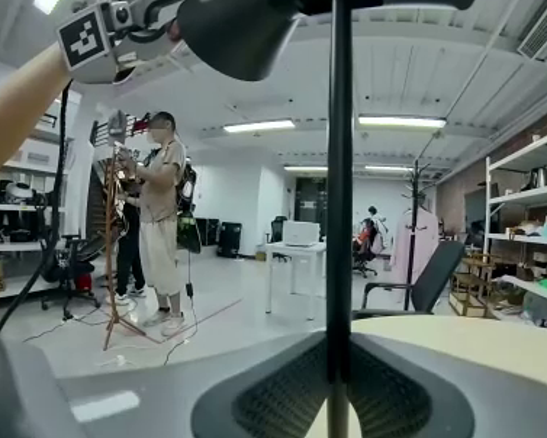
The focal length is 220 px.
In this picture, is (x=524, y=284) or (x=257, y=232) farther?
(x=257, y=232)

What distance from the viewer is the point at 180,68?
2.338 meters

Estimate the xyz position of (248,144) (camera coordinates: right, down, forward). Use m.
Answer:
(-0.618, -1.740, 5.162)

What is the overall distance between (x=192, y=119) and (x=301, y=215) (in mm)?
2964

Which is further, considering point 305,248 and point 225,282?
point 225,282

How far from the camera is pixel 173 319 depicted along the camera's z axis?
219.2cm

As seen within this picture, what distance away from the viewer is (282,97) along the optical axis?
3.123 meters

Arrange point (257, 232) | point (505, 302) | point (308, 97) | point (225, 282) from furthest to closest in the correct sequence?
point (257, 232) > point (225, 282) > point (308, 97) > point (505, 302)

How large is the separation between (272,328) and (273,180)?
376.5cm

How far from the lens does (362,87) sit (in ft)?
8.198

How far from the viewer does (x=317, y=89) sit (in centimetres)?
274.5

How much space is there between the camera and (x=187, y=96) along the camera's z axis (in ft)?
10.867

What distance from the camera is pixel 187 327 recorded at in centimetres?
210.0

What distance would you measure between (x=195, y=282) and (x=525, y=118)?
5320 mm

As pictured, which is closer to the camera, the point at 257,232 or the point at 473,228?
the point at 473,228

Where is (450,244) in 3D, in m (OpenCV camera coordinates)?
(0.871, 0.125, 0.850)

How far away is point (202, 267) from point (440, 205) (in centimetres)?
574.1

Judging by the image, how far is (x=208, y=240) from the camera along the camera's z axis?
5.416 meters

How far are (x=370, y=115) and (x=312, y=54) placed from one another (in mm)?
1112

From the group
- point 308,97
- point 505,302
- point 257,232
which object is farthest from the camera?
point 257,232

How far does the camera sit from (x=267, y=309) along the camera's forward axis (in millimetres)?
2389

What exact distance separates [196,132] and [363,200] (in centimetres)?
397.6

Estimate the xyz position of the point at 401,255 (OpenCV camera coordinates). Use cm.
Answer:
(128.2, 38.2, 194.4)
